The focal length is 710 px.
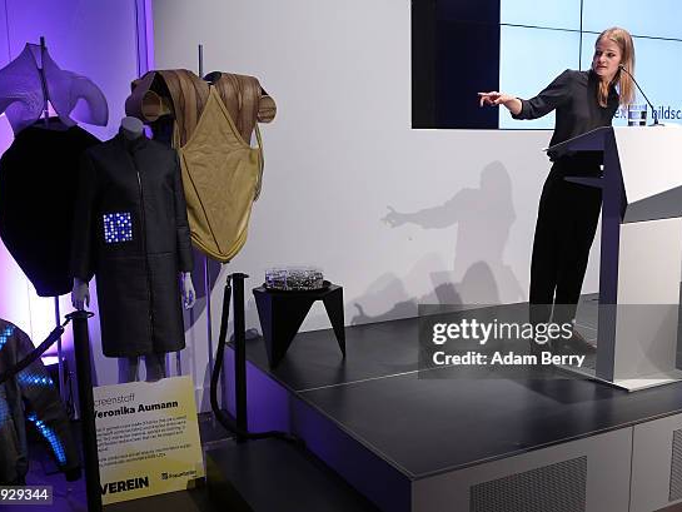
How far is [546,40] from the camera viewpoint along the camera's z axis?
422 cm

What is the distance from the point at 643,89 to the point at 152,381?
12.3 ft

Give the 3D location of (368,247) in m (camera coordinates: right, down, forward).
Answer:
(0.15, -0.05, 3.85)

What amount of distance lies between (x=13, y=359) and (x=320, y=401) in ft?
3.74

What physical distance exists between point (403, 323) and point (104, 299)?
1.77m

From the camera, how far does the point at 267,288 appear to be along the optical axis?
308cm

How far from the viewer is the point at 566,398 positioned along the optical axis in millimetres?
2561

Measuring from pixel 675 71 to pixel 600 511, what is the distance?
145 inches

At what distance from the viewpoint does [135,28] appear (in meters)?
3.20

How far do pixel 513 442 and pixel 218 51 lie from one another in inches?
87.0

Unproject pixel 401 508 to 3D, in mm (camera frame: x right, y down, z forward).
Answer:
(170, 714, 1988)

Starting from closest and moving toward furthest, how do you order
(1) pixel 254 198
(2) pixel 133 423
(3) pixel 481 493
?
(3) pixel 481 493 < (2) pixel 133 423 < (1) pixel 254 198

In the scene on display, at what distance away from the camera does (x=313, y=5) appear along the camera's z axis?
3.52m

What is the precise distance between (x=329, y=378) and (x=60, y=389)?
1.21m

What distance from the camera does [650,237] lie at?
2.58 meters

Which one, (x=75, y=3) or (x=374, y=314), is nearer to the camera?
(x=75, y=3)

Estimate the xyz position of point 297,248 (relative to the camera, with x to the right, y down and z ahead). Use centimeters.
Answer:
(-23, -4, 363)

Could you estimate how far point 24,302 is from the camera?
3.16 meters

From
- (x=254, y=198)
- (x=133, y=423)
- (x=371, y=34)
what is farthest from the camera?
(x=371, y=34)

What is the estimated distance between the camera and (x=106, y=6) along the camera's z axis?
10.3 feet

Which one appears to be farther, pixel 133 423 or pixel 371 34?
pixel 371 34

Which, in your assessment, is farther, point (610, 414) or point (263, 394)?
point (263, 394)

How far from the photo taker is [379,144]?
3793 millimetres
